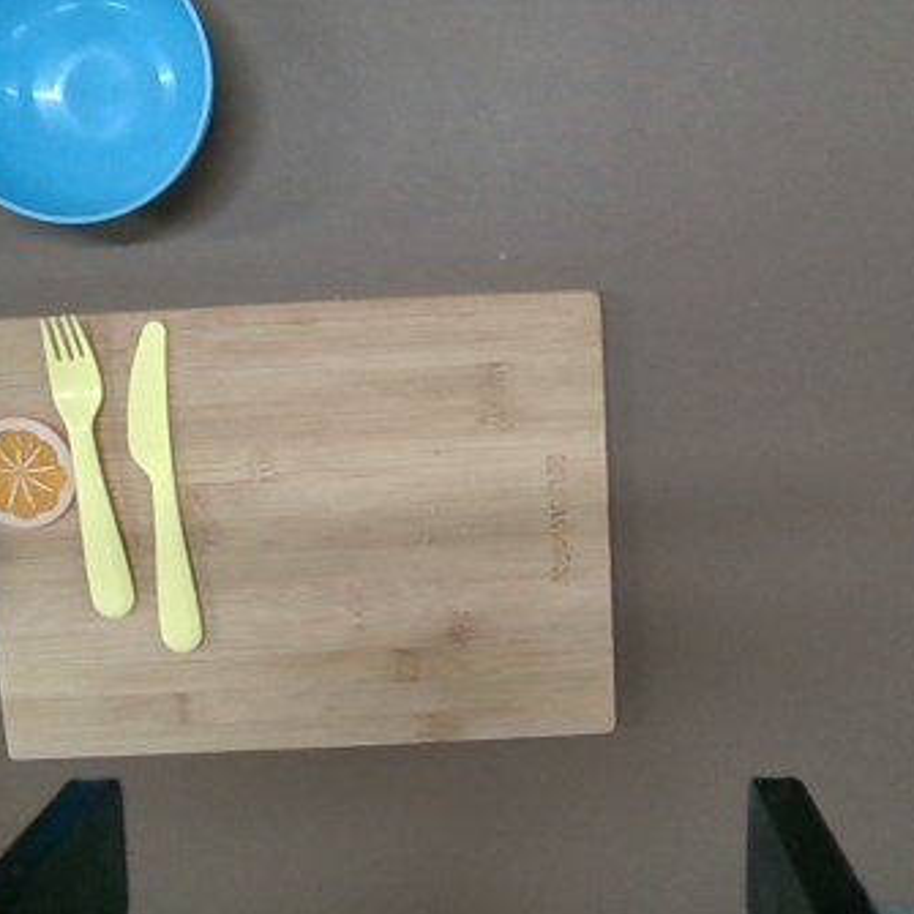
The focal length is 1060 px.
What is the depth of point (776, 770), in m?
0.588
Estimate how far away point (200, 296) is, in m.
0.552
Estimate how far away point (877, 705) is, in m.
0.584
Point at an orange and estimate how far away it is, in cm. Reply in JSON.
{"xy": [20, 459], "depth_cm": 54.6}
